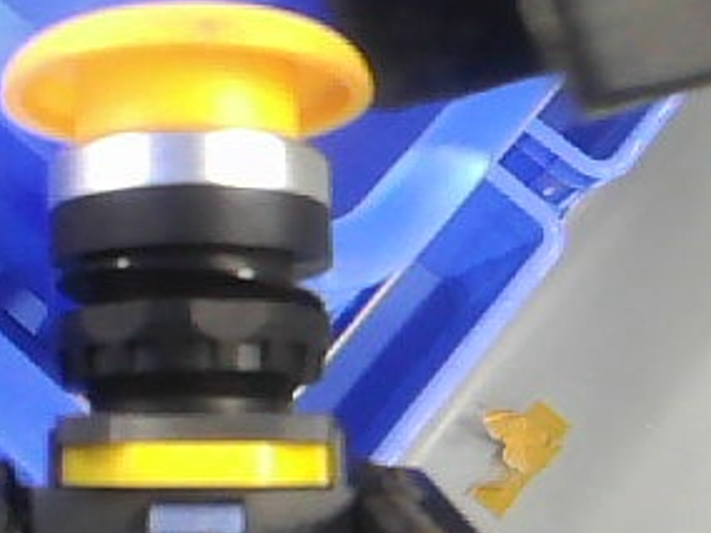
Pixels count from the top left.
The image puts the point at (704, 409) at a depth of 136 cm.
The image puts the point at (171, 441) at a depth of 11 cm.
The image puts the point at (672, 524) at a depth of 131 cm.
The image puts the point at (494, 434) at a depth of 130 cm.
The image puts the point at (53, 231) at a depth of 12 cm.
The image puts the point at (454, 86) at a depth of 17 cm.
